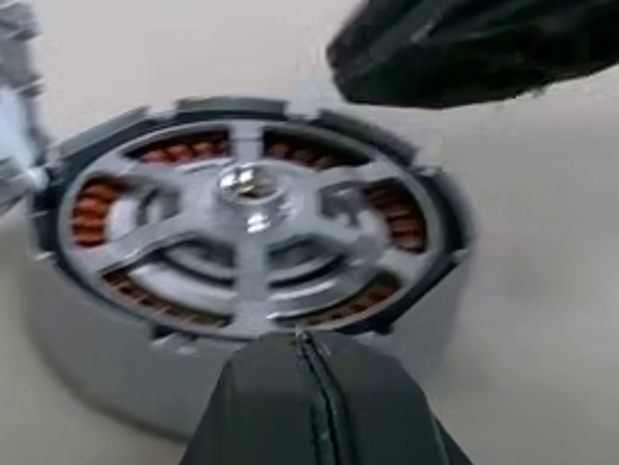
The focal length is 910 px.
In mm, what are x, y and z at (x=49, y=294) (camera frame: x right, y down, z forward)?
(-49, 12, 166)

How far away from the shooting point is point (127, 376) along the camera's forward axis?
15.9 centimetres

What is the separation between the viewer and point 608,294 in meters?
0.219

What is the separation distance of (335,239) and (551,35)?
57mm

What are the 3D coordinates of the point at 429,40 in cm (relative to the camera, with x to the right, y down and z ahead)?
(1.9, -3.2, 15.4)

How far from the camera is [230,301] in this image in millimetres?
166

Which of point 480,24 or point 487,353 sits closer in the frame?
point 480,24

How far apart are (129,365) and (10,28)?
0.282ft

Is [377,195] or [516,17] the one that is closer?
[516,17]

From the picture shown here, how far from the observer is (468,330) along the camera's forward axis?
0.203 m

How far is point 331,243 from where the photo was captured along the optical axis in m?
0.184

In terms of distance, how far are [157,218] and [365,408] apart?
11.6 cm

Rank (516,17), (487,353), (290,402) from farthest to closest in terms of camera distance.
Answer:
(487,353)
(516,17)
(290,402)

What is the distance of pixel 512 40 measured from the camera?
0.506ft

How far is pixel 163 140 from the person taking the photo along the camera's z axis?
0.207m

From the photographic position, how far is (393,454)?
70mm

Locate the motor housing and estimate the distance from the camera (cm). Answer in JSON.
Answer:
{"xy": [246, 248], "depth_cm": 17.8}

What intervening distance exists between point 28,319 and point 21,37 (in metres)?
0.063
